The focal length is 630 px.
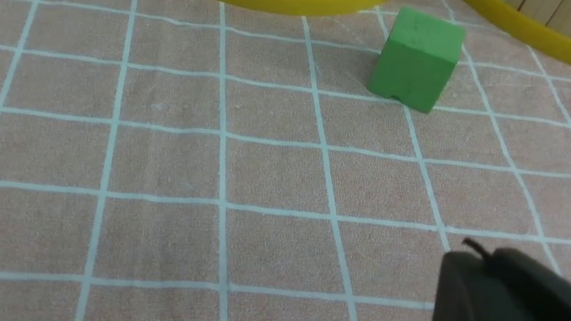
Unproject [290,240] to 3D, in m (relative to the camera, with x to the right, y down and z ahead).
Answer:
(0.002, 0.033, 0.259)

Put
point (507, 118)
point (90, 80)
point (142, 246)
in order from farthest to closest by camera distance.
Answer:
1. point (507, 118)
2. point (90, 80)
3. point (142, 246)

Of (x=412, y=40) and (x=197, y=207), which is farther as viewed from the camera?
(x=412, y=40)

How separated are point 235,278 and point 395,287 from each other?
0.065m

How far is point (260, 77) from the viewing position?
12.73 inches

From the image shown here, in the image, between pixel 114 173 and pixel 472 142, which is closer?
pixel 114 173

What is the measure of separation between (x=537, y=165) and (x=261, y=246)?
16.1cm

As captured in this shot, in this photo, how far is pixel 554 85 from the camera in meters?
0.385

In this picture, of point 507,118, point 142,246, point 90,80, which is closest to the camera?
point 142,246

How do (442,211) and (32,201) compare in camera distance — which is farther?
(442,211)

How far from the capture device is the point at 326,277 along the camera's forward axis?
0.252m

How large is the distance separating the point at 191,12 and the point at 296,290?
17.7cm

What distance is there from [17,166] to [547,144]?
26.5cm

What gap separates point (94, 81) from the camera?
0.954 feet

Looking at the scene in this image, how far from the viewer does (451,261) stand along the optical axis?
11.3 centimetres

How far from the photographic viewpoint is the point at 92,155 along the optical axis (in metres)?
0.261

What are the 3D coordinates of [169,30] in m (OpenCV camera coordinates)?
(-0.062, -0.070, 0.330)

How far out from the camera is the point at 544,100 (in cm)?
37.2

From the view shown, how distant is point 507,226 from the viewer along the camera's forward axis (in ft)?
0.975

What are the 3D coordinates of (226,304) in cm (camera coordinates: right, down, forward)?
(-2.2, 5.3, 23.2)

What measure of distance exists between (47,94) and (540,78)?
0.282 metres

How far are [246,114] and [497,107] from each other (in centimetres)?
14.5

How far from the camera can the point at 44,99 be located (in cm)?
27.6
